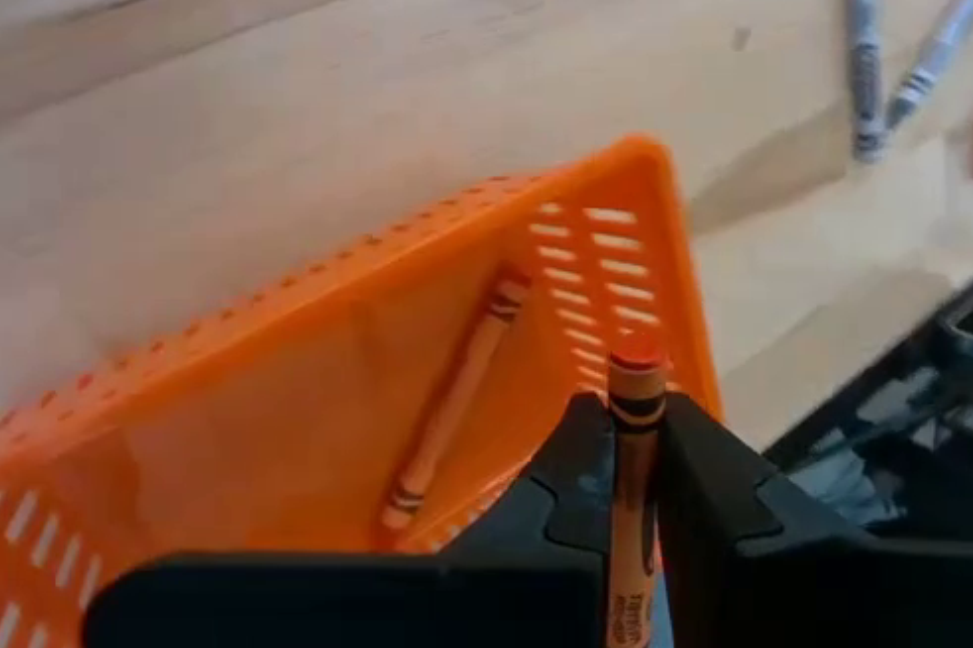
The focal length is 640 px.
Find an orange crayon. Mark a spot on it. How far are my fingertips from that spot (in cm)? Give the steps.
Where the fingertips would meet: at (626, 429), depth ≈ 11.0 cm
Orange crayon: at (440, 427), depth ≈ 18.5 cm
Forward = object depth − fingertip depth = 18.5 − 11.0 = 7.5 cm
Right of the fingertips ≈ -4.6 cm
Down from the fingertips ≈ 1.3 cm
Straight-line distance = √(forward² + right² + down²) = √(7.5² + (-4.6)² + 1.3²) = 8.9 cm
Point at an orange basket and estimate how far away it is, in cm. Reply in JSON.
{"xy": [226, 442], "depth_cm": 16.0}
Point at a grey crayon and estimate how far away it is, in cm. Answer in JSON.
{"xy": [922, 82], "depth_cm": 26.4}
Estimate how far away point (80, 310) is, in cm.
13.7
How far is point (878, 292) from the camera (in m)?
0.302
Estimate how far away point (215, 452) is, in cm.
16.0
